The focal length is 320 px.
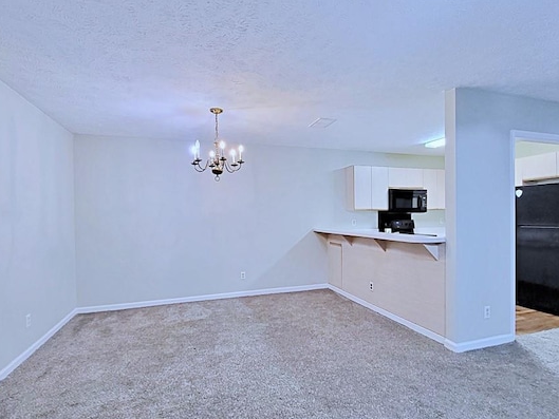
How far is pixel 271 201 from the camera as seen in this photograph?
513 cm

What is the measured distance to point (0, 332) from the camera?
8.31 ft

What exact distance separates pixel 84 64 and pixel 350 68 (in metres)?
1.92

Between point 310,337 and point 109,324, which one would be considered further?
point 109,324

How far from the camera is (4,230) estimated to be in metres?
2.65

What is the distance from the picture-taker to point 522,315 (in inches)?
153

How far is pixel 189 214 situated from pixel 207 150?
0.99 metres

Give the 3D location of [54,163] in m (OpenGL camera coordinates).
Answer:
(-2.51, 0.52, -3.70)

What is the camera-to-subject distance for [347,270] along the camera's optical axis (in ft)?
15.6

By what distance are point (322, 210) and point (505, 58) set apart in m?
3.45

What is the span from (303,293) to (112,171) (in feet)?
10.8

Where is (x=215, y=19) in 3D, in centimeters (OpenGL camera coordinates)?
(-35, 105, -181)

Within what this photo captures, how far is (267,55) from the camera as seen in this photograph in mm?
2221

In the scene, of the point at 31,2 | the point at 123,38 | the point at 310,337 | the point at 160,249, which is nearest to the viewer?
the point at 31,2

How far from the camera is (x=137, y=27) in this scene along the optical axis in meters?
1.89

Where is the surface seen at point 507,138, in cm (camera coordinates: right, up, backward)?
(214, 66, -296)

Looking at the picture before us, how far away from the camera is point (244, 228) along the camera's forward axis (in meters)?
5.01

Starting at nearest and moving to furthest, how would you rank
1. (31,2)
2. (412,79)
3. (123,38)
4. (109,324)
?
(31,2), (123,38), (412,79), (109,324)

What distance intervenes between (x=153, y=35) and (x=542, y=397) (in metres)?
3.40

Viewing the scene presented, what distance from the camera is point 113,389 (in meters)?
2.33

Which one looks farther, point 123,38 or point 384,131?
point 384,131

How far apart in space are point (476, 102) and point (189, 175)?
3.66 meters

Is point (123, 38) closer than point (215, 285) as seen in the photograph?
Yes
